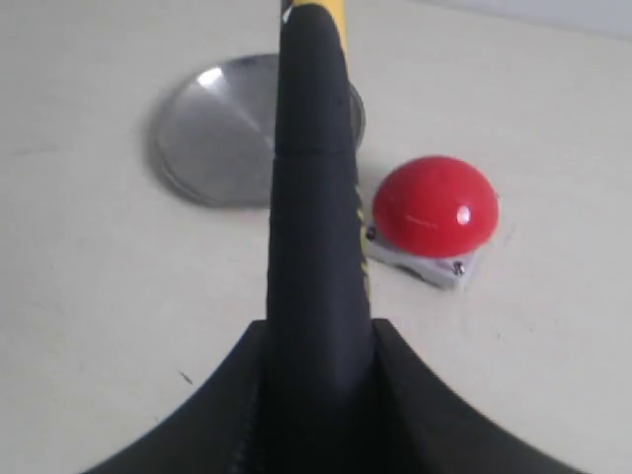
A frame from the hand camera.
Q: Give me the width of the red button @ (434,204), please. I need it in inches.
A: 3.5 inches
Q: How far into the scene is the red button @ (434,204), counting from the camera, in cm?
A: 34.2 centimetres
